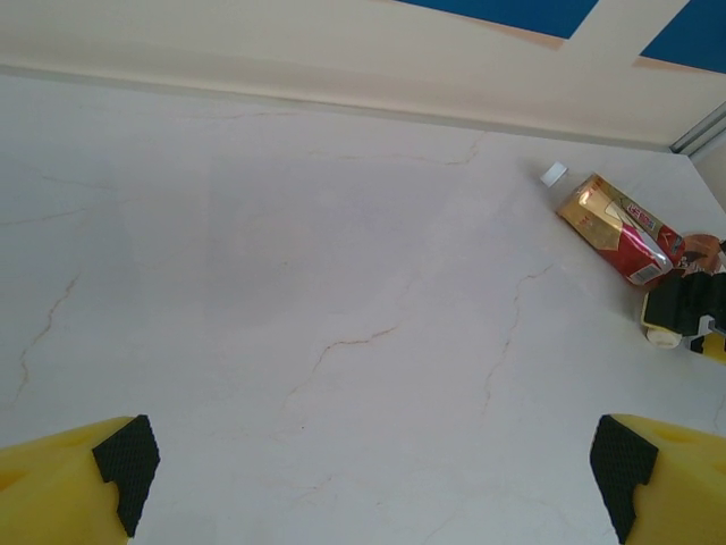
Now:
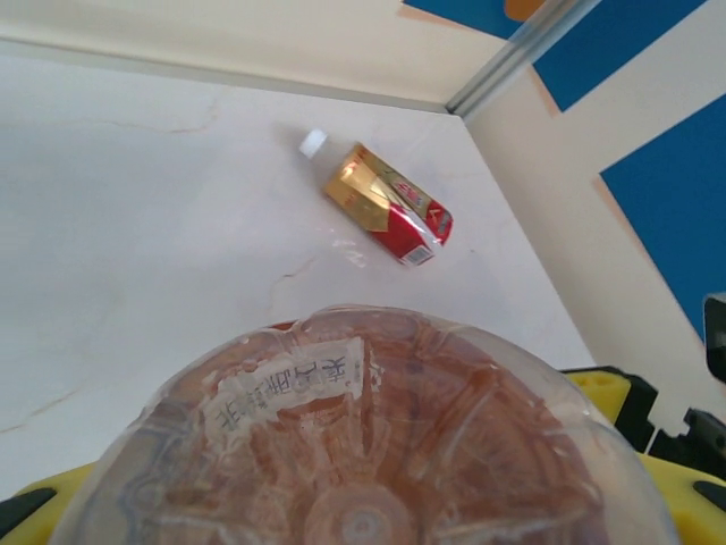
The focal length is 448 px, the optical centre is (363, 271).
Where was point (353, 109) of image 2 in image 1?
[582, 149]
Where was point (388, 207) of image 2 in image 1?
[621, 228]
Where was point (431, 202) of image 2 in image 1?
[663, 226]
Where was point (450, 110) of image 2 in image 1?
[676, 150]
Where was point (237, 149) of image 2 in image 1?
[491, 177]
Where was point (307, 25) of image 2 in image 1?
[552, 81]
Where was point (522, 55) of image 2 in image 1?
out of view
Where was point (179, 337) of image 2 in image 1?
[455, 307]
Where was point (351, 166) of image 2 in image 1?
[588, 192]
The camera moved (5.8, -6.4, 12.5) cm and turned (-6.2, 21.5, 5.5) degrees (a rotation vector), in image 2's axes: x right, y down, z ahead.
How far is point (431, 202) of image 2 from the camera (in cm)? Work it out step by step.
Same point in image 1: (663, 226)
Lens distortion: small
Without the rotation = (663, 226) rotated by (6.2, -21.5, -5.5) degrees = (457, 169)
Shift in y = 169 − 202 = -33 px
Pixels from centre = 169 − 271 = -102 px
Depth = (focal length × move down − pixels from centre × move ahead) / shift = (448 × (-6.4) − (-102) × 12.5) / (-33) = (-2867.2 − (-1275)) / (-33) = -1592.2 / (-33) = 48.2 cm
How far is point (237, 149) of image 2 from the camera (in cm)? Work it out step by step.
Same point in image 1: (491, 177)
Lens distortion: small
Without the rotation = (491, 177) rotated by (6.2, -21.5, -5.5) degrees = (309, 124)
Shift in x = 309 − 237 = 72 px
Pixels from centre = 309 − 363 = -54 px
Depth = (focal length × move right − pixels from centre × move ahead) / shift = (448 × 5.8 − (-54) × 12.5) / 72 = (2598.4 − (-675)) / 72 = 3273.4 / 72 = 45.5 cm
